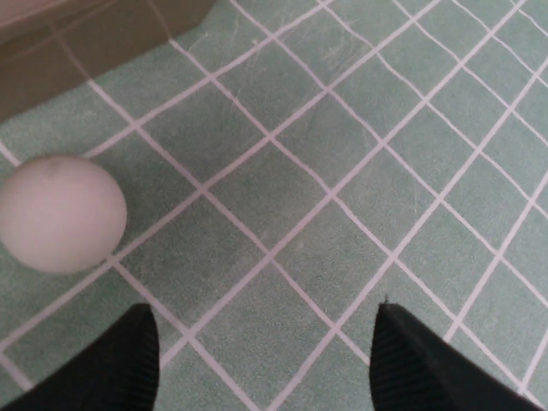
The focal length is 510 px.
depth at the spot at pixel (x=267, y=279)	21 centimetres
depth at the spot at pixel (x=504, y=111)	32 centimetres
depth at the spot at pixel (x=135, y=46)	22 centimetres
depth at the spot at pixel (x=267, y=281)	21 centimetres
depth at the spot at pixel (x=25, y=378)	16 centimetres
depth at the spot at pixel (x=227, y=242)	21 centimetres
